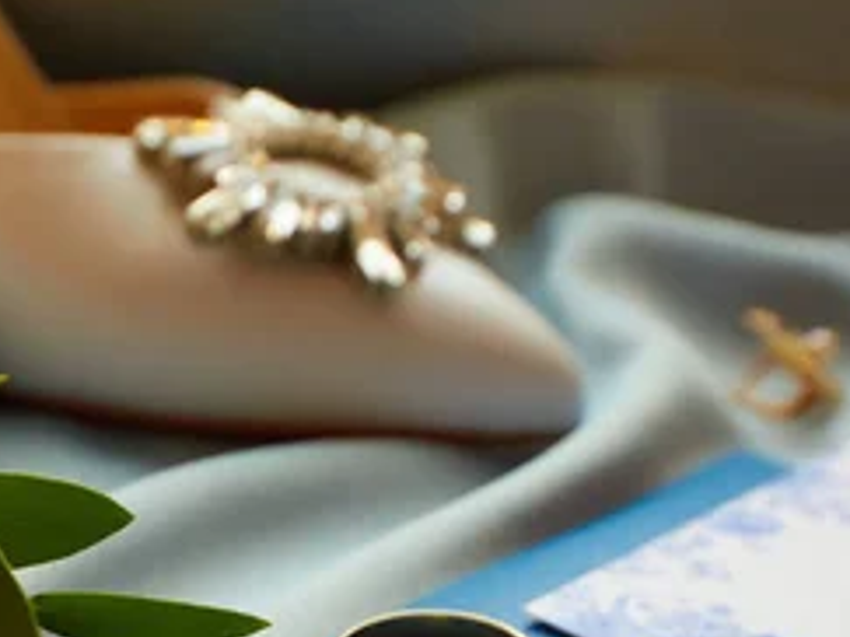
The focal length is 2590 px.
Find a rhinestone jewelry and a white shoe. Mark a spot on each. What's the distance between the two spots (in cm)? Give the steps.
Rhinestone jewelry: at (302, 204), depth ≈ 34.3 cm
White shoe: at (211, 309), depth ≈ 34.3 cm
Gap in the image plane ≈ 1.8 cm
Depth gap = 34.3 − 34.3 = 0.0 cm
Straight-line distance = √(gap in the image plane² + depth gap²) = √(1.8² + 0.0²) = 1.8 cm
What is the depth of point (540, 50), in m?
0.46
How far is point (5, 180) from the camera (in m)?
0.35
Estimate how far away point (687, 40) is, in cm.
45.1
